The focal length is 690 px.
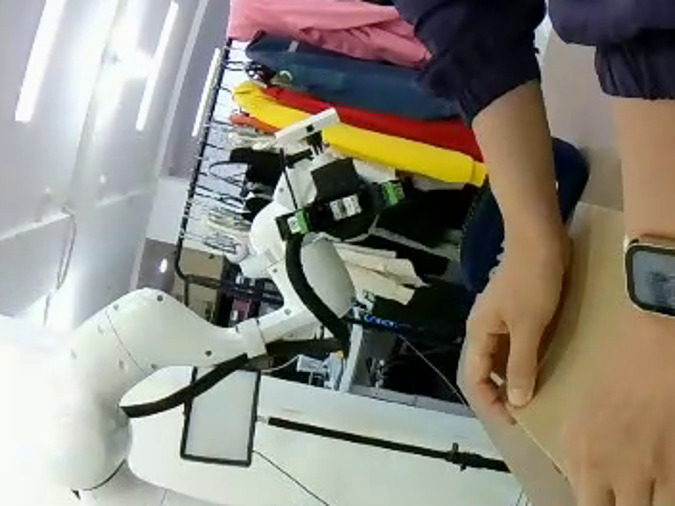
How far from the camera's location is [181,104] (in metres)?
6.531

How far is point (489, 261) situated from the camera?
798mm

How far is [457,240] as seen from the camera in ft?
6.617

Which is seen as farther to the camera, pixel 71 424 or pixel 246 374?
pixel 246 374

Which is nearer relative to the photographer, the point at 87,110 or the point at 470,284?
the point at 470,284

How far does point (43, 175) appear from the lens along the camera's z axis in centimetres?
371.1

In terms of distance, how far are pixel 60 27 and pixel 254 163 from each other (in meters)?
2.088

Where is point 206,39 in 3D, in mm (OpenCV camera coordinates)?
(-1321, -2095, 6579)

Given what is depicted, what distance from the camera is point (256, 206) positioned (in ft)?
6.929

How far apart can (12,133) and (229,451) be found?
267.6 centimetres

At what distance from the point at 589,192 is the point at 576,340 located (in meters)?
0.281

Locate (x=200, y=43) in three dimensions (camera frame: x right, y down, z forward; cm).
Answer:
(-133.1, -199.1, 636.8)

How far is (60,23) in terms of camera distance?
3.404 meters

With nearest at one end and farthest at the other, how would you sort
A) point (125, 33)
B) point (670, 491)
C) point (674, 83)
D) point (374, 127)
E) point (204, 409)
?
point (674, 83)
point (670, 491)
point (204, 409)
point (374, 127)
point (125, 33)

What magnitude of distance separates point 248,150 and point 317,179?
1.272 m

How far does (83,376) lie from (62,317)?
403.4 cm

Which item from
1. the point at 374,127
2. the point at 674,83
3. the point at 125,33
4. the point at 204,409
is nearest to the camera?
the point at 674,83

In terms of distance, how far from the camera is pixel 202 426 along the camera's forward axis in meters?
1.162

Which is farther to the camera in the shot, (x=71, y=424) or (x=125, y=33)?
(x=125, y=33)

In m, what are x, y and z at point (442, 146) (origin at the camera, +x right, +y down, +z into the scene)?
(0.285, -0.299, 1.918)

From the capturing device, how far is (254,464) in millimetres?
1184

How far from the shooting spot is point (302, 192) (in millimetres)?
805

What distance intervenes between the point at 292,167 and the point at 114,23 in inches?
152.31
